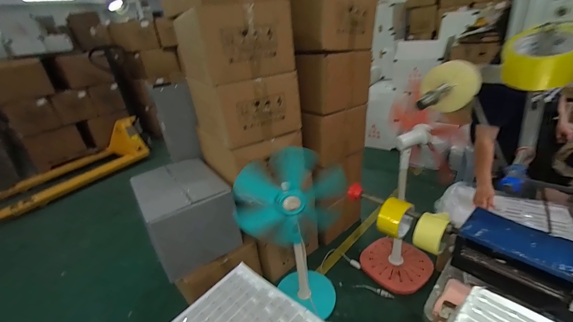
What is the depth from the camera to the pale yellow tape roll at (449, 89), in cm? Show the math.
Edges: (420, 86), (481, 86)
True size across the view ~ 10.0 cm
Size in the image = 481 - 420 = 61 px
Focal length ~ 270 px
Depth = focal length * true size / size in the image = 270 * 10.0 / 61 = 44.3 cm
